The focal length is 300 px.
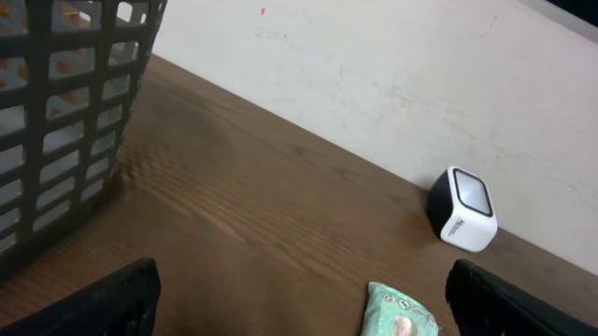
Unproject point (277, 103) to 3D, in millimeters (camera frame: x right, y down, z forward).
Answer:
(-46, -129, 597)

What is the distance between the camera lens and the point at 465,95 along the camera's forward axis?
529 mm

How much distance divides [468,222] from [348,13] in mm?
388

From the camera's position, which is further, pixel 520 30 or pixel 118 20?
pixel 520 30

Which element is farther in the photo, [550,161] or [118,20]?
[550,161]

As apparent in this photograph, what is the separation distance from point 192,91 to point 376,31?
0.33 meters

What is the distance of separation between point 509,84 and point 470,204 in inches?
8.65

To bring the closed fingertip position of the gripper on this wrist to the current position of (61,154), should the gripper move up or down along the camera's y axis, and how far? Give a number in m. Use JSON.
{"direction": "up", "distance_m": 0.042}

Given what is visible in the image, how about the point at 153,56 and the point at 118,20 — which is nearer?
the point at 118,20

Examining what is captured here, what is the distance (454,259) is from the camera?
1.535 ft

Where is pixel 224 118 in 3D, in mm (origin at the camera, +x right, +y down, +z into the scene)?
(-128, -85, 506)

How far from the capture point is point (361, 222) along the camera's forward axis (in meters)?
0.44

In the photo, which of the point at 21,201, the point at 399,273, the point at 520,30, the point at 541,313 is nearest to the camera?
the point at 541,313

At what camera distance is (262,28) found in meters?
0.54

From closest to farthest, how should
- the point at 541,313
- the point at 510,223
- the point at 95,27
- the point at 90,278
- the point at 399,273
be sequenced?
the point at 541,313, the point at 95,27, the point at 90,278, the point at 399,273, the point at 510,223

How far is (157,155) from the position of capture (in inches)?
14.36

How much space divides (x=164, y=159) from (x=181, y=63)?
0.31 metres

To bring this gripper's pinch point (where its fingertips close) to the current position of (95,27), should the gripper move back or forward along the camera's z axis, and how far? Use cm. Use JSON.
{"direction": "forward", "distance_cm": 4.8}

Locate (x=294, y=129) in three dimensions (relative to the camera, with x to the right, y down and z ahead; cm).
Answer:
(-1.3, -7.7, 59.1)

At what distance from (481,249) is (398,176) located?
0.652ft

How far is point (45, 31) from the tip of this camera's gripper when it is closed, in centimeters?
13.6

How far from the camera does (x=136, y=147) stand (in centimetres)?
36.1

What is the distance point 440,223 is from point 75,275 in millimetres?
478

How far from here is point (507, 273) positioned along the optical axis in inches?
19.78

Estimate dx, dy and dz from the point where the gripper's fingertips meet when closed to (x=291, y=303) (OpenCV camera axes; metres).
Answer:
(-0.009, 0.093, 0.188)

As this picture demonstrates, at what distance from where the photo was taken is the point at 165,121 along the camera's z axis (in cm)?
42.6

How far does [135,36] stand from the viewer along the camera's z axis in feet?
0.56
